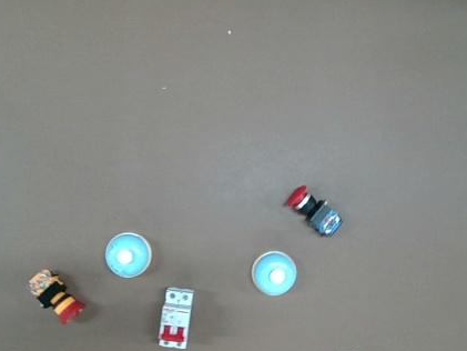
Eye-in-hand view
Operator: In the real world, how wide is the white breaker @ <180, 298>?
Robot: 1.4 inches
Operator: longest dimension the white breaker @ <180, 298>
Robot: 3.0 inches
